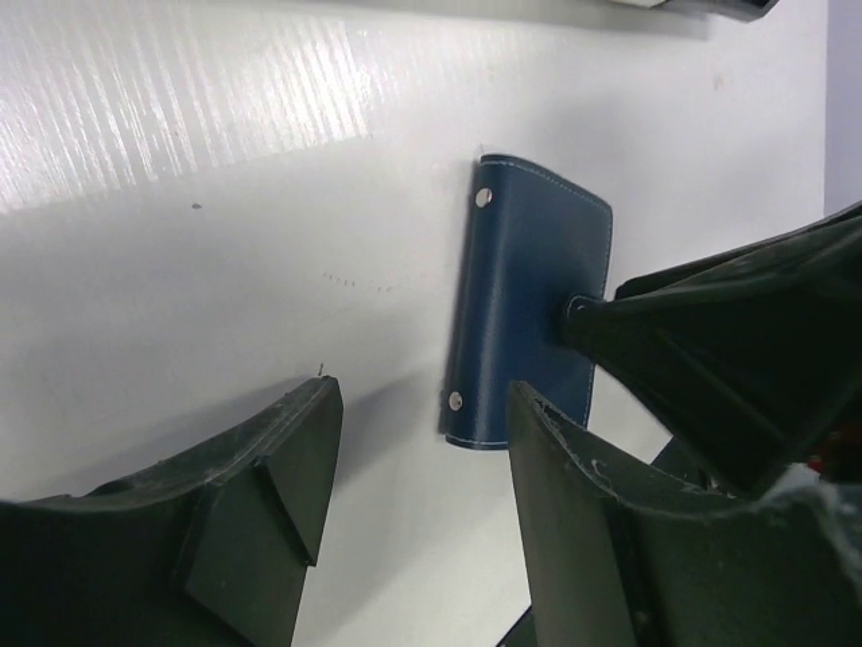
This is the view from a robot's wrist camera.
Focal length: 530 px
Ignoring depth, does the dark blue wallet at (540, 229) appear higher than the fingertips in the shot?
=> Yep
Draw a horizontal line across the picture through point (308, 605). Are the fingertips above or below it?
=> Above
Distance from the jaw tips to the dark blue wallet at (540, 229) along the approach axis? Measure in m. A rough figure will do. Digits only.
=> 0.07
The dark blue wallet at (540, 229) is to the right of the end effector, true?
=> Yep
